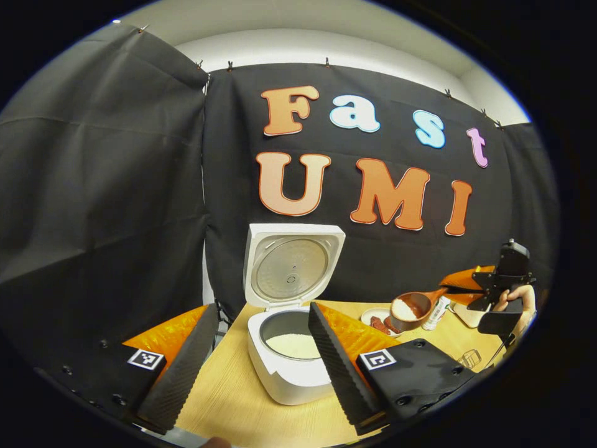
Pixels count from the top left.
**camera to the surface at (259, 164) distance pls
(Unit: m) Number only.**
0.890

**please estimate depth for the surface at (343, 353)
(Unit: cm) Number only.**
8.0

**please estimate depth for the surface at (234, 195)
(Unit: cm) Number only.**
93.1

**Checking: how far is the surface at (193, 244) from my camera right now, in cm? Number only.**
85.0

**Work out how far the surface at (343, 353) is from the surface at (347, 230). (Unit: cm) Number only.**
82.7

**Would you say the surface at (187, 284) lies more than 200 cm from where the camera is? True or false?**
False

